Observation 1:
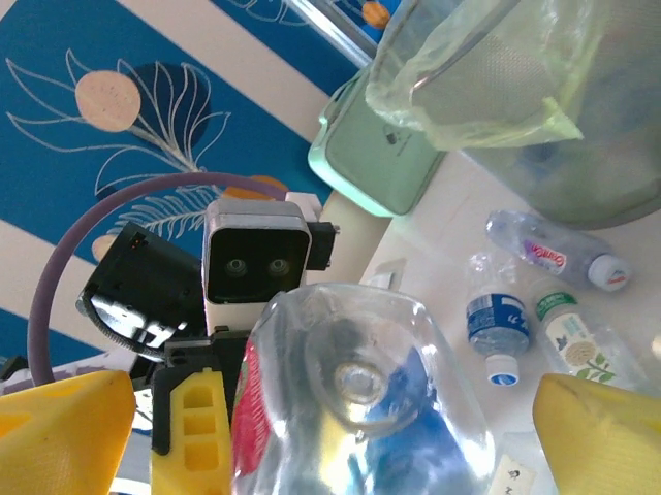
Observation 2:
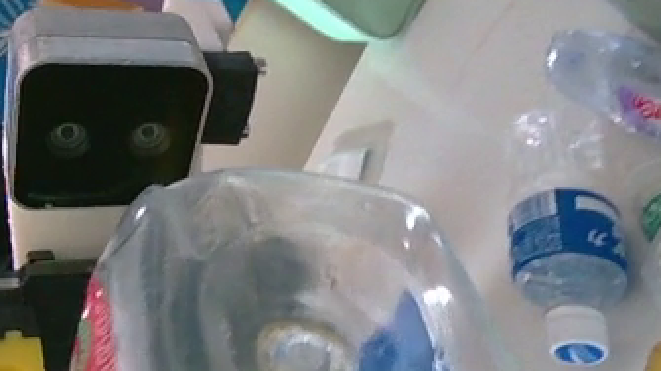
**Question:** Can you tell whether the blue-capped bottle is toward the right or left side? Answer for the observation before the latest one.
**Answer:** right

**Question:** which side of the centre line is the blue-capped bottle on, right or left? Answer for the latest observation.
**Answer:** right

